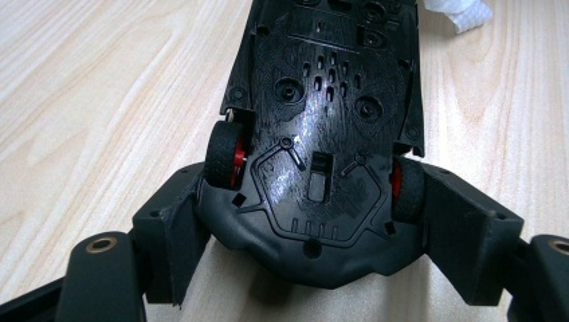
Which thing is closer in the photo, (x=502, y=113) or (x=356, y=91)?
(x=356, y=91)

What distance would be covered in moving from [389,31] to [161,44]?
0.406 feet

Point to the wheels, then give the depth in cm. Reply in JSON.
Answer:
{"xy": [408, 189], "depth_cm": 7.9}

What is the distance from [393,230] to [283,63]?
0.058 meters

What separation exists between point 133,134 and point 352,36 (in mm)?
103

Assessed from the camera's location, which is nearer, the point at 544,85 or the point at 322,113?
the point at 322,113

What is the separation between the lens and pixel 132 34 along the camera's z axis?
16.8cm

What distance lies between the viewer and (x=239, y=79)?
0.285ft

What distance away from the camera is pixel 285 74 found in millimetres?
89

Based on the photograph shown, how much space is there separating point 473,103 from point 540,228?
5.7cm

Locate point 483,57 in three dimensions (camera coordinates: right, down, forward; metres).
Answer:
(0.099, -0.052, 0.143)

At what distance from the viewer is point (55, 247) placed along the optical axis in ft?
0.363

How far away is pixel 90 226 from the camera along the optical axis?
11.4cm

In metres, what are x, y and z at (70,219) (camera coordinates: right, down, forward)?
(-0.086, 0.023, 0.116)

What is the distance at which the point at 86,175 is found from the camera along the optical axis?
125mm

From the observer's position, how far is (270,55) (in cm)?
9.1

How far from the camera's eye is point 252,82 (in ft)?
0.285

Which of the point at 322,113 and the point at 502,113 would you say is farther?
the point at 502,113
